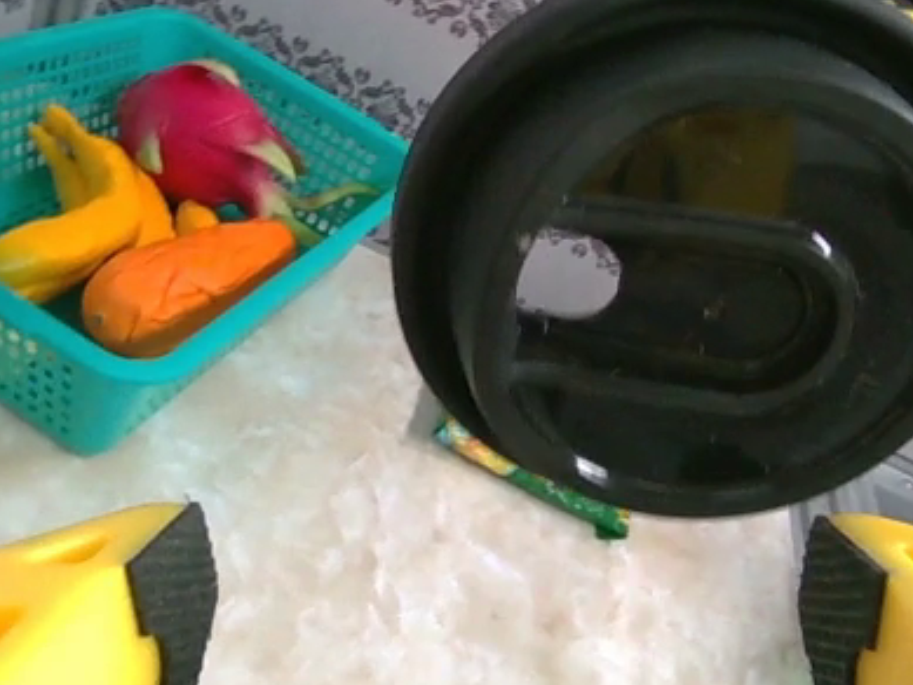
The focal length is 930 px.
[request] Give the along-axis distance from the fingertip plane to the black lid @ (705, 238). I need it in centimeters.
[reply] 3.9 centimeters
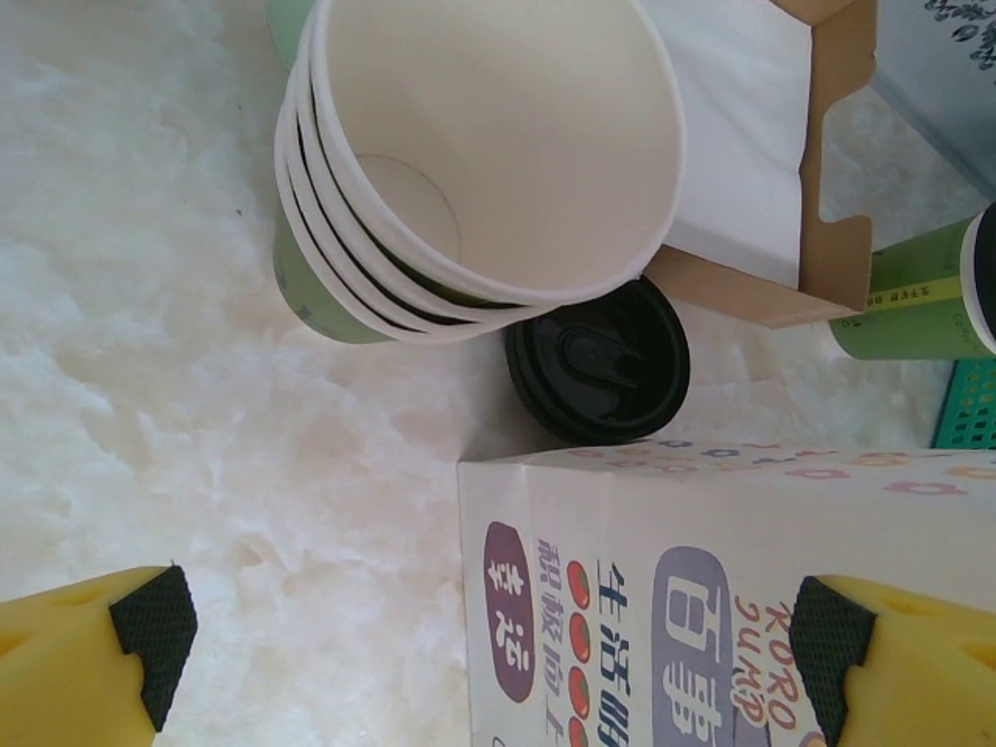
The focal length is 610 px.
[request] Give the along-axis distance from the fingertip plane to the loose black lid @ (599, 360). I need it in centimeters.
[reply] 20.0 centimeters
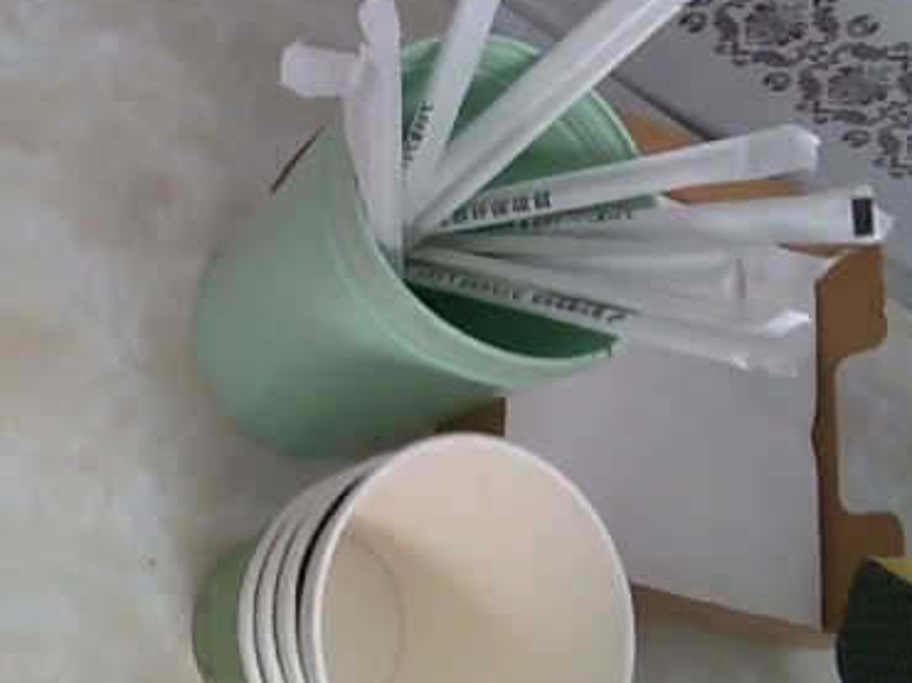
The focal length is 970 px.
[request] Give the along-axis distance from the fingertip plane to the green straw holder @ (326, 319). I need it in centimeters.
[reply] 17.7 centimeters
